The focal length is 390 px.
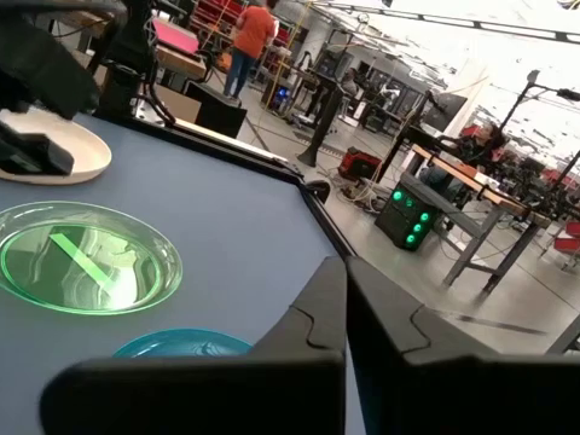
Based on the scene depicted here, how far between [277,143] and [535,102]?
2.67 metres

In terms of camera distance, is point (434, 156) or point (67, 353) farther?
point (434, 156)

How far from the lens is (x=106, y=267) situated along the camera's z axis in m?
0.34

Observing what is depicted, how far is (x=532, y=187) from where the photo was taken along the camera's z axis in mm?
3365

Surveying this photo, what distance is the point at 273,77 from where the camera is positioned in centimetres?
506.0

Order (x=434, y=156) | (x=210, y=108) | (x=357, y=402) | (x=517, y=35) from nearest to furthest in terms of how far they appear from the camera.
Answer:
(x=357, y=402) < (x=210, y=108) < (x=434, y=156) < (x=517, y=35)

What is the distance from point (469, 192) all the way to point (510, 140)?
25.67 inches

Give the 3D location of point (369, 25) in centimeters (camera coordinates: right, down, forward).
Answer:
(97.7, -235.7, 478.4)

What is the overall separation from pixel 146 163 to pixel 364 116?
470.1 cm

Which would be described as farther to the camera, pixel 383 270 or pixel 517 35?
pixel 517 35

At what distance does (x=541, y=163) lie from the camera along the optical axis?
340.8 centimetres

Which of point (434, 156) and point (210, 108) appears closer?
point (210, 108)

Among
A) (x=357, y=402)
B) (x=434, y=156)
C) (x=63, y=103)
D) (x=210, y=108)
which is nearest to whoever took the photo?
(x=63, y=103)

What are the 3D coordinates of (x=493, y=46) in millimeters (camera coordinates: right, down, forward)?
(2210, -1854, 4161)

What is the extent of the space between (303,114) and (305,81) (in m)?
0.41

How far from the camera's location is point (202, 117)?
8.229 ft

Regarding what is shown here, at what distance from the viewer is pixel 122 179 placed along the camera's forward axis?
503mm

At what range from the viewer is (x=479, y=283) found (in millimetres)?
3642

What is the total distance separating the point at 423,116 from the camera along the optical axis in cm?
377.0

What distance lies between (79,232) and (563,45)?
4.75 metres

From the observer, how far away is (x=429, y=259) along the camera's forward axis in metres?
3.63

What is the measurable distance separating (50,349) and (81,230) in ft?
0.48

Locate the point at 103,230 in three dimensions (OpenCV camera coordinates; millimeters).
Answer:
(-183, 12, 389)
